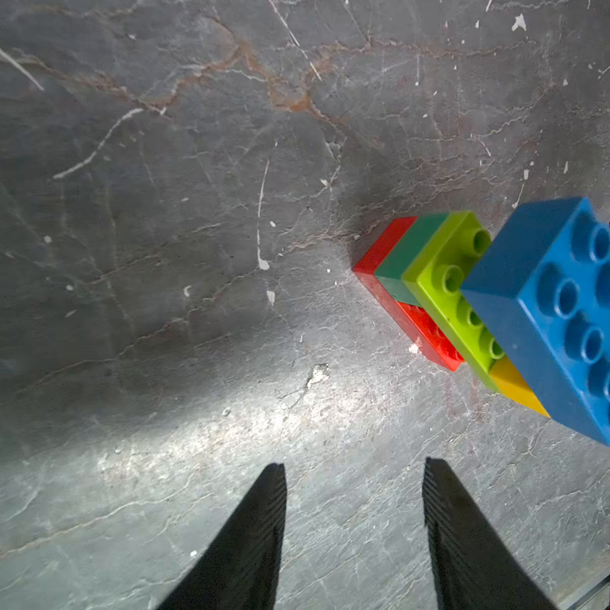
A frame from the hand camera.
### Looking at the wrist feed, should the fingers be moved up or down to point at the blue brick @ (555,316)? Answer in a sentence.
Move up in the image.

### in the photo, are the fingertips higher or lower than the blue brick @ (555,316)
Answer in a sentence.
The fingertips are lower in the photo.

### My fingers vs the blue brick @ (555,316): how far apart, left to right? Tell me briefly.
Close to 1.9 in to the right.

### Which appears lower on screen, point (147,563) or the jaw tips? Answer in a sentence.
In the photo, point (147,563) appears lower than the jaw tips.

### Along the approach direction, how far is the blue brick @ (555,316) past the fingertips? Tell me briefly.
0.3 in.

